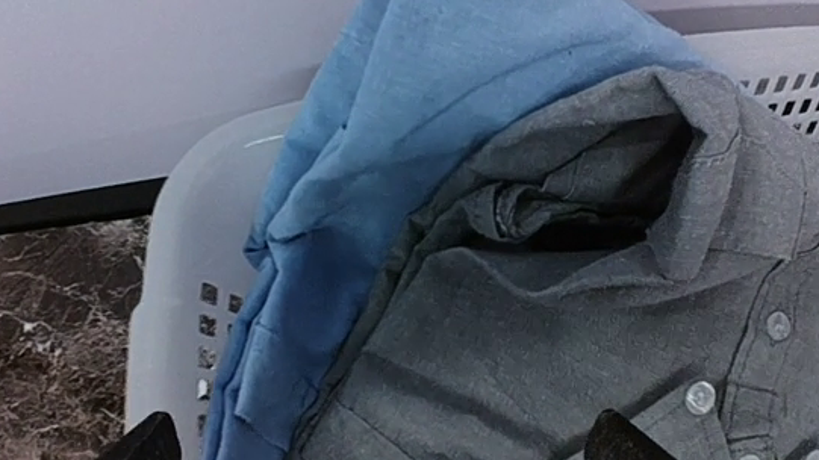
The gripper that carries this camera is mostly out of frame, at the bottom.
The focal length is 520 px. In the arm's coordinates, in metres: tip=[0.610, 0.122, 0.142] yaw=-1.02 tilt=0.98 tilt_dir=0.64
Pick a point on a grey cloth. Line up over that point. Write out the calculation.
Grey cloth: at (648, 241)
Going straight down, the gripper lands at: (414, 450)
Error right in the image ~ 0.067 m
Error up in the image ~ 0.046 m
Image right, in the arm's axes = (cos(yaw), sin(yaw)) = (cos(-1.02), sin(-1.02)) = (0.523, -0.852)
Image up, in the arm's axes = (-sin(yaw), cos(yaw)) = (0.852, 0.523)
Move = error right * image right + error up * image up = 0.067 * (0.523, -0.852) + 0.046 * (0.852, 0.523) = (0.074, -0.033) m
New position = tip + move = (0.610, 0.122) + (0.074, -0.033) = (0.684, 0.089) m
Distance to move = sqrt(0.074**2 + (-0.033)**2) = 0.081 m
Lined up to begin with (within 0.02 m)? 0.081 >= 0.02, so no
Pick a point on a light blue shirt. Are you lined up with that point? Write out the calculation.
Light blue shirt: at (474, 29)
Going straight down, the gripper lands at: (414, 450)
Error right in the image ~ 0.026 m
Error up in the image ~ 0.092 m
Image right, in the arm's axes = (cos(yaw), sin(yaw)) = (cos(-1.02), sin(-1.02)) = (0.523, -0.852)
Image up, in the arm's axes = (-sin(yaw), cos(yaw)) = (0.852, 0.523)
Move = error right * image right + error up * image up = 0.026 * (0.523, -0.852) + 0.092 * (0.852, 0.523) = (0.092, 0.026) m
New position = tip + move = (0.610, 0.122) + (0.092, 0.026) = (0.702, 0.148) m
Distance to move = sqrt(0.092**2 + 0.026**2) = 0.096 m
Lined up (within 0.02 m)? 0.096 >= 0.02, so no
